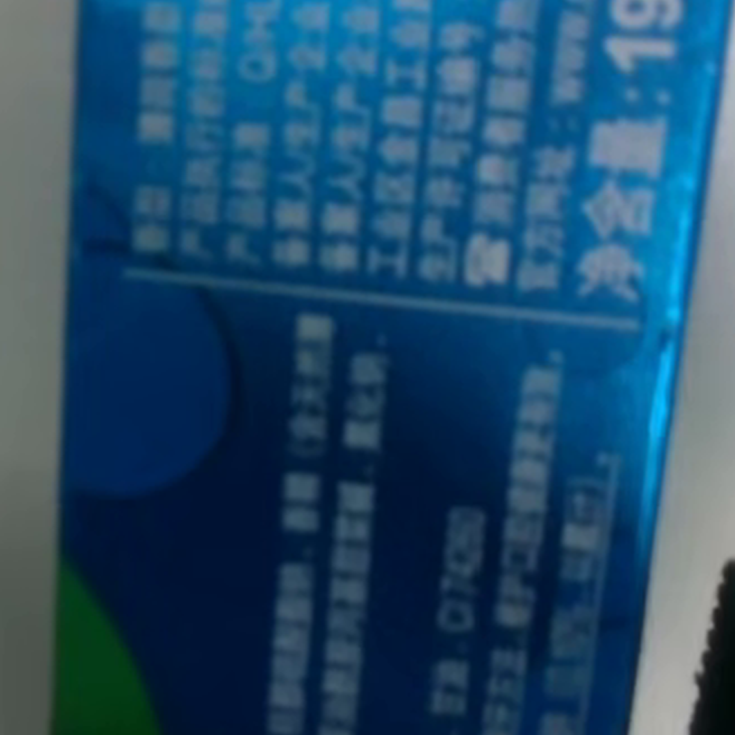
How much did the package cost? The photo can't tell me that.
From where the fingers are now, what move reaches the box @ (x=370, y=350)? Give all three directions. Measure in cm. Should be 0.7 centimetres to the right, 3.9 centimetres up and 1.8 centimetres back.
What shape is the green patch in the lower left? It has a curved, rounded edge, like part of a circle.
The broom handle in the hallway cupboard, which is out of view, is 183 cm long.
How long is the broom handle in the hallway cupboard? 183 cm
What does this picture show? It is a blurry close-up of a shiny blue package with pale Chinese text turned on its side, lying against a pale grey background, with a dark ridged edge at the lower right.
